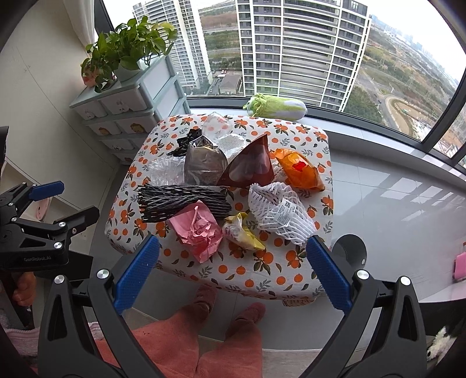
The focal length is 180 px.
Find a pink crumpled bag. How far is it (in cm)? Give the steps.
Pixel: (199, 230)
Edges: (183, 208), (213, 253)
Apparent size = sqrt((213 - 183)**2 + (253 - 208)**2) = 54 px
Physical size ~ 12.0 cm
Distance = focal length * physical size / apparent size = 180 * 12.0 / 54 = 40.0 cm
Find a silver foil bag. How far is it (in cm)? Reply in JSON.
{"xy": [204, 164], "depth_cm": 44.0}
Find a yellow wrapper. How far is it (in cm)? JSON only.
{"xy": [243, 234], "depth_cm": 35.7}
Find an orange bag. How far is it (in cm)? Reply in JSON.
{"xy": [299, 169], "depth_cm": 42.8}
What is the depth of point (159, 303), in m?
0.877
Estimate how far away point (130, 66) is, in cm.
50.8
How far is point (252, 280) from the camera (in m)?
0.365
